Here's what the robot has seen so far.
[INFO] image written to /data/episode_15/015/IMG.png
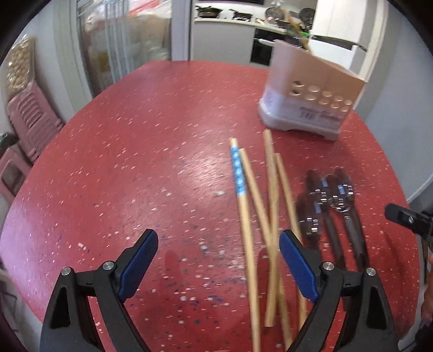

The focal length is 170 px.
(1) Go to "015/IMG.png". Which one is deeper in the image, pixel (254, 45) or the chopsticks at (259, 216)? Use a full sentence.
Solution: Of the two, the chopsticks at (259, 216) and pixel (254, 45), the farther is pixel (254, 45).
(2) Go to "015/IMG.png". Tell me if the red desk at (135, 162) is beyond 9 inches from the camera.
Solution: no
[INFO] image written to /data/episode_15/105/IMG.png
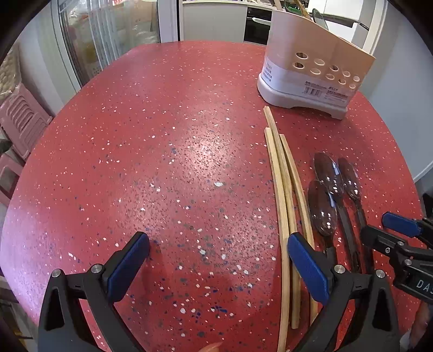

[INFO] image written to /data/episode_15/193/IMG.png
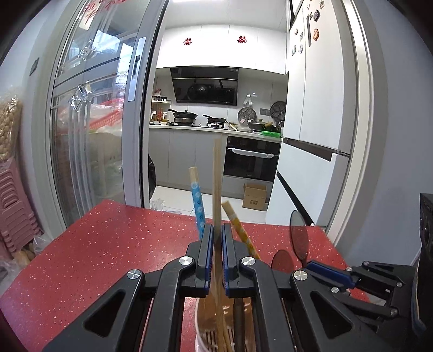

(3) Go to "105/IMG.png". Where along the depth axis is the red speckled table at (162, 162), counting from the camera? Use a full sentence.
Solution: In camera coordinates, the red speckled table at (162, 162) has a depth of 5.8 inches.
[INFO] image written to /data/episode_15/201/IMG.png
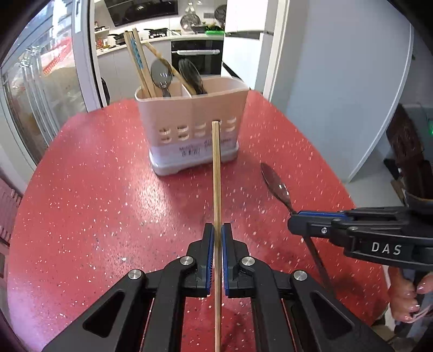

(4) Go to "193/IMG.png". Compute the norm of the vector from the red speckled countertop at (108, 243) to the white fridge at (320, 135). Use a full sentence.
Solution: The white fridge at (320, 135) lies at a distance from the red speckled countertop at (108, 243) of about 31.6 inches.
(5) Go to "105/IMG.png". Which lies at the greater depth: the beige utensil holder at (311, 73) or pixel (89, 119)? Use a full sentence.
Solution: Of the beige utensil holder at (311, 73) and pixel (89, 119), the one sitting further away is pixel (89, 119).
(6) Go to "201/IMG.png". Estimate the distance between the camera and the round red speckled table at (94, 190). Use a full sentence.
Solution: The range from the camera to the round red speckled table at (94, 190) is 9.3 inches.
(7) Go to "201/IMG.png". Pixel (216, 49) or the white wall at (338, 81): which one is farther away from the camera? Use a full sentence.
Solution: Seen from the camera, of pixel (216, 49) and the white wall at (338, 81) the further one is pixel (216, 49).
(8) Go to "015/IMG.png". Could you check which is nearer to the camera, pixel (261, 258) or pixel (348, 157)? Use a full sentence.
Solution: Measured from the camera, the closer of pixel (261, 258) and pixel (348, 157) is pixel (261, 258).
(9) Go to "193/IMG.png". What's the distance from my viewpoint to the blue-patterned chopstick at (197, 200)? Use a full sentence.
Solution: From where the picture was taken, the blue-patterned chopstick at (197, 200) is about 5.3 inches away.
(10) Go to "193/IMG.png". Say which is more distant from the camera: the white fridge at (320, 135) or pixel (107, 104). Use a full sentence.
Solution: Checking the white fridge at (320, 135) against pixel (107, 104), the farther from the camera turns out to be the white fridge at (320, 135).
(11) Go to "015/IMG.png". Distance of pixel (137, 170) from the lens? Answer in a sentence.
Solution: The distance from the camera to pixel (137, 170) comes out to 7.0 inches.
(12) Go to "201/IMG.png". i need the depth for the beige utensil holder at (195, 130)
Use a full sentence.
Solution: The depth of the beige utensil holder at (195, 130) is 8.7 inches.
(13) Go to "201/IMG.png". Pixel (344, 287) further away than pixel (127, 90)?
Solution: no
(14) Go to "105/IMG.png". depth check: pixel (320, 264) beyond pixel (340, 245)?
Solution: no
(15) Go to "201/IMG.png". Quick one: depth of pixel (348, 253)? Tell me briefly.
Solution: Pixel (348, 253) appears at a camera distance of 2.8 inches.
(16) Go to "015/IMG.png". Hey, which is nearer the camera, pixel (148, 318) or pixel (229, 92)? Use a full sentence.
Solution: Measured from the camera, the closer of pixel (148, 318) and pixel (229, 92) is pixel (148, 318).
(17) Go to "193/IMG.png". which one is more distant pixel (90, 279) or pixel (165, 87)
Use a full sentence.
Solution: When pixel (90, 279) and pixel (165, 87) are compared by camera distance, the farther is pixel (165, 87).
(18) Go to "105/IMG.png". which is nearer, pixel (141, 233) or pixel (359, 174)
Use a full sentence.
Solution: Of pixel (141, 233) and pixel (359, 174), the lower depth value goes to pixel (141, 233).
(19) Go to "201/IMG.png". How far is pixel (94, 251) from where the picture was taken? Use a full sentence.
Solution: From where the picture was taken, pixel (94, 251) is about 6.7 inches away.
